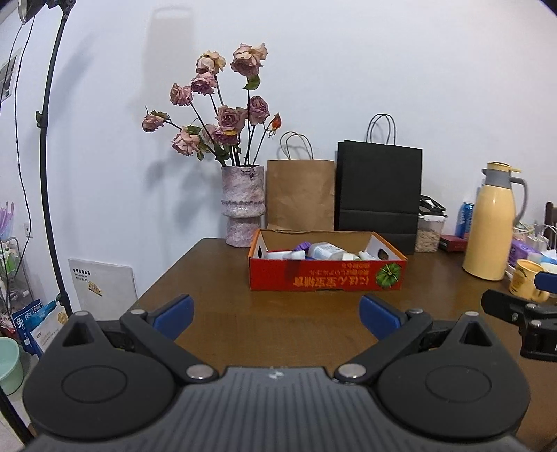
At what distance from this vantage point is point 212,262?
2.103ft

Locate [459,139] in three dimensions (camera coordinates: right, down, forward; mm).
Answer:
(661, -337, 726)

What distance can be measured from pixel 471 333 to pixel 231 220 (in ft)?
2.337

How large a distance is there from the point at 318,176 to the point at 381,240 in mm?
262

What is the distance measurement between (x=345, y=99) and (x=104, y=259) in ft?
3.697

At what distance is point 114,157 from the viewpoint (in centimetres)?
82.2

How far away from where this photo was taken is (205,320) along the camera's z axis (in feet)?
1.307

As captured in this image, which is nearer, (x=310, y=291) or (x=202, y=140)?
(x=310, y=291)

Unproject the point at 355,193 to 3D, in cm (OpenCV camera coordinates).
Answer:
(21.9, -11.0, 70.3)

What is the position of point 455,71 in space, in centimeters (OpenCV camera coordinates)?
(66.1, -59.7, 65.4)

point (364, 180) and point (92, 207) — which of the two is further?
point (92, 207)

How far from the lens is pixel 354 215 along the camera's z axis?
0.715m

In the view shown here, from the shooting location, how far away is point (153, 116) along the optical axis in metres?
0.619

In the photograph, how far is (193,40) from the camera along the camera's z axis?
0.695 meters

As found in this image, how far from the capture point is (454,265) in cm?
62.8

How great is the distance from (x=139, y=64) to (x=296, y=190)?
768mm

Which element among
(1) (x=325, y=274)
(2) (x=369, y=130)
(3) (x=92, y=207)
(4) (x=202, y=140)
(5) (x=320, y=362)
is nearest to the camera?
(5) (x=320, y=362)

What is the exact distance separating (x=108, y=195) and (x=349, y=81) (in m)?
0.974

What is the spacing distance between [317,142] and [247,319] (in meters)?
0.589

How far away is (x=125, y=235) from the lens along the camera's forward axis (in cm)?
90.3

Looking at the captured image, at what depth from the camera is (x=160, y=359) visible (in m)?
0.062

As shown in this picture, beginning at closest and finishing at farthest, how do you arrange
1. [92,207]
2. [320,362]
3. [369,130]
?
[320,362], [369,130], [92,207]
